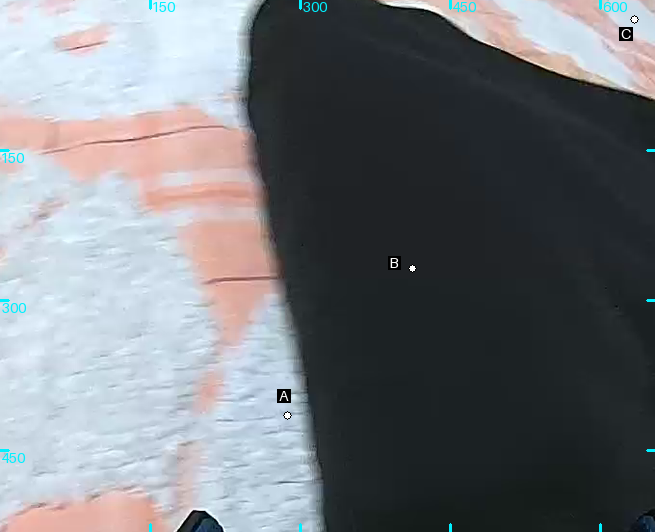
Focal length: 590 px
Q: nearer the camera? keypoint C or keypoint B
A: keypoint B
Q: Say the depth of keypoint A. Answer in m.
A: 0.157
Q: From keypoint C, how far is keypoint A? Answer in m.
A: 0.513
